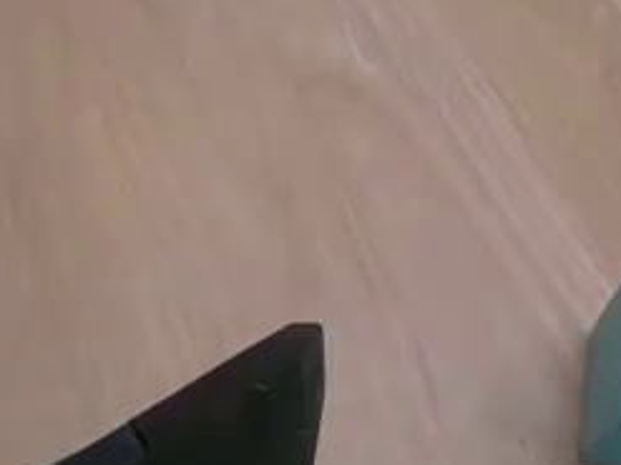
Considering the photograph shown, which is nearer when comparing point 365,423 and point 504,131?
point 365,423

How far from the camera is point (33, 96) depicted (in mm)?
206

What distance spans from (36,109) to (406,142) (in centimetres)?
8.8

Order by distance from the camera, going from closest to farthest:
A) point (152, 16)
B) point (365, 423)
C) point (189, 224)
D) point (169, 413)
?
1. point (169, 413)
2. point (365, 423)
3. point (189, 224)
4. point (152, 16)

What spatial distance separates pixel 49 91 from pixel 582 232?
0.431ft

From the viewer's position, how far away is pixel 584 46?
212 millimetres

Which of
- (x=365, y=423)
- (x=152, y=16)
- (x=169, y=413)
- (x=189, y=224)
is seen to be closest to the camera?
(x=169, y=413)

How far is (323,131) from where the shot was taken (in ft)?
0.653

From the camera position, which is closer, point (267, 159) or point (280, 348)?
point (280, 348)

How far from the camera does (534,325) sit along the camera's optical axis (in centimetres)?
17.2

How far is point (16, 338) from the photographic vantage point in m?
0.175

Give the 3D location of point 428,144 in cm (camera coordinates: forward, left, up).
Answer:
(19.6, -2.9, 2.1)

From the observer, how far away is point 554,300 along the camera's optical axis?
175mm

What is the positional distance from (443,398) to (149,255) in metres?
0.070

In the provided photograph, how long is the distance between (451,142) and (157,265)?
74 mm

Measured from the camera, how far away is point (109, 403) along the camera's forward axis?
0.551 ft

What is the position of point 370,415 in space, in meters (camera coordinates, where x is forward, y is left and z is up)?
(0.164, -0.013, -0.037)

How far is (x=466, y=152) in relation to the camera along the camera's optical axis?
0.641 feet

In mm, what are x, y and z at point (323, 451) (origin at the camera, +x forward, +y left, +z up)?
(161, -3, -43)

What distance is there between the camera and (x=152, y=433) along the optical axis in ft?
0.252

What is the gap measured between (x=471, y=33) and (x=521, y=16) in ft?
0.054

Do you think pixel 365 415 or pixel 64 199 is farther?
pixel 64 199

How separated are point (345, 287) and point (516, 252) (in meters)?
0.040
